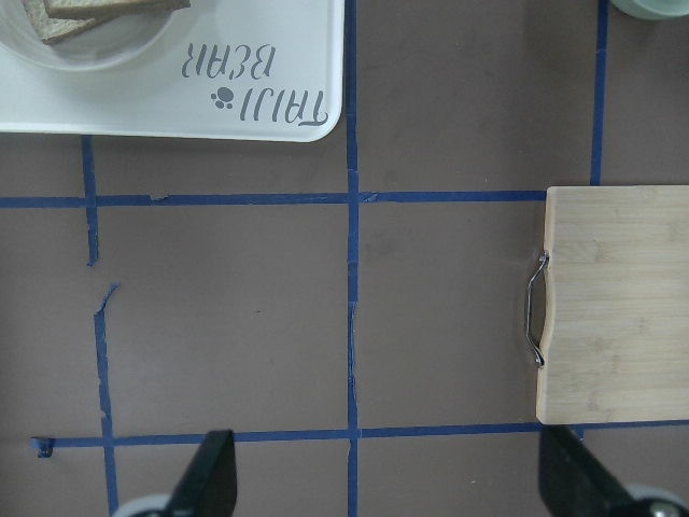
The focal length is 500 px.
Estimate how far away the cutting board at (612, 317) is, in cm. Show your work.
Actual size ≈ 23.3 cm
Edge pixels: (612, 187), (612, 421)
Size in the image = 421 - 187 = 234 px
Depth = focal length · actual size / size in the image = 500 · 23.3 / 234 = 49.8 cm
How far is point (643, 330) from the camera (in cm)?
49.0
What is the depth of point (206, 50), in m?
0.449
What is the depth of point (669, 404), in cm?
50.3
